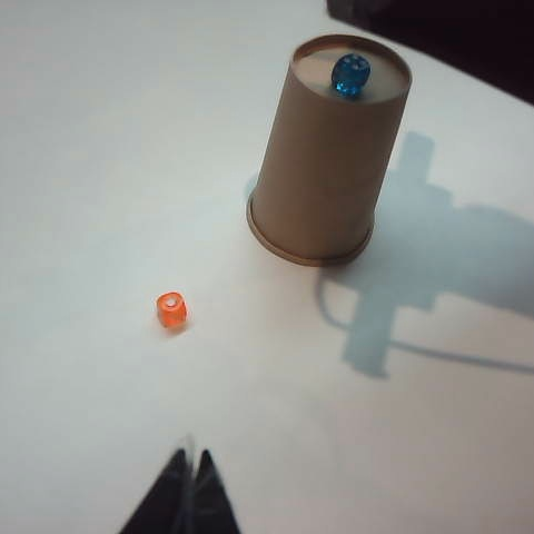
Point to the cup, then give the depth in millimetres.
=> (x=325, y=157), 222 mm
